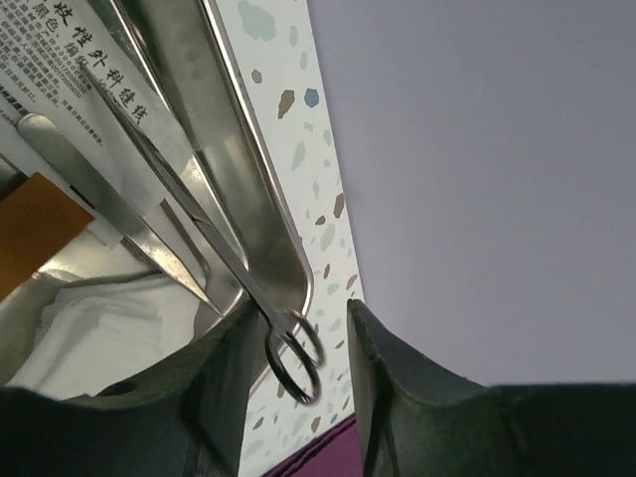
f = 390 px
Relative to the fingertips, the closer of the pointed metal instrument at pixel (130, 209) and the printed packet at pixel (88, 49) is the pointed metal instrument.
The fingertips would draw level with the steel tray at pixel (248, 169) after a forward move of six centimetres.
